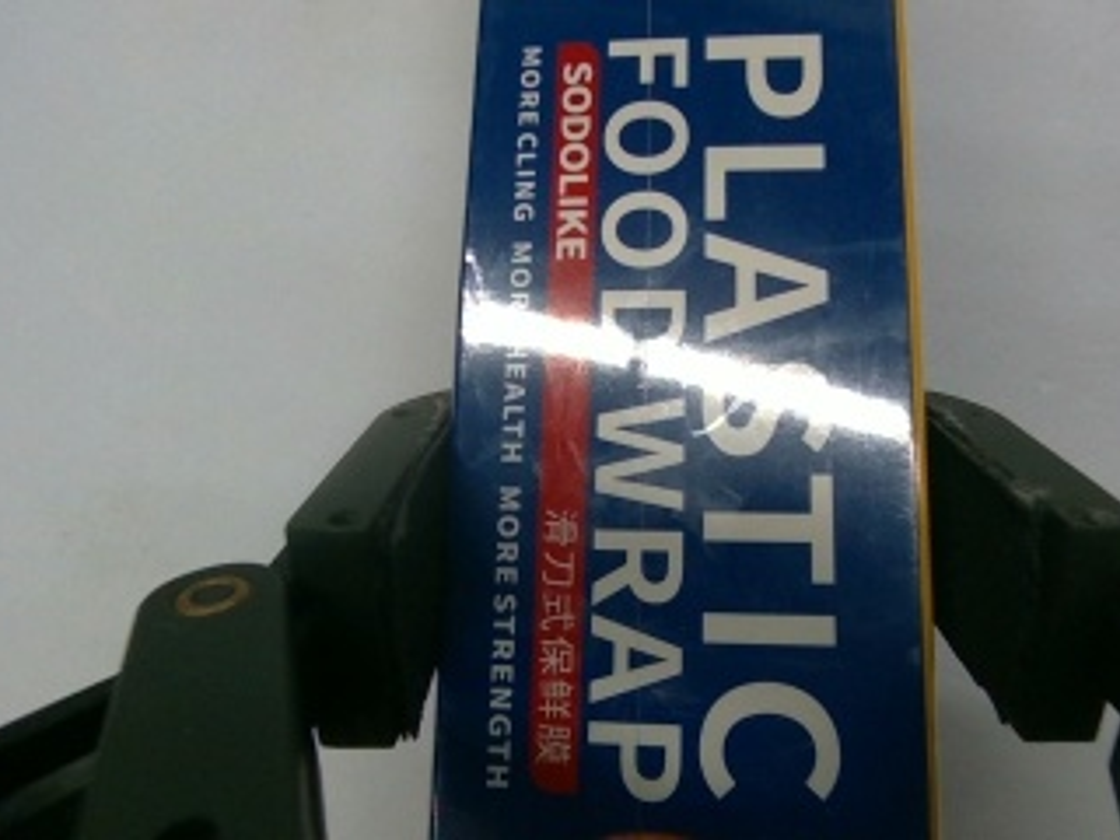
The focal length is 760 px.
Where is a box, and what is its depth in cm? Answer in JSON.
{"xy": [684, 680], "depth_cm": 8.0}
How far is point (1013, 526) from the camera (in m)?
0.073
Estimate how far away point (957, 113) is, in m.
0.144
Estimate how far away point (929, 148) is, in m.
0.143
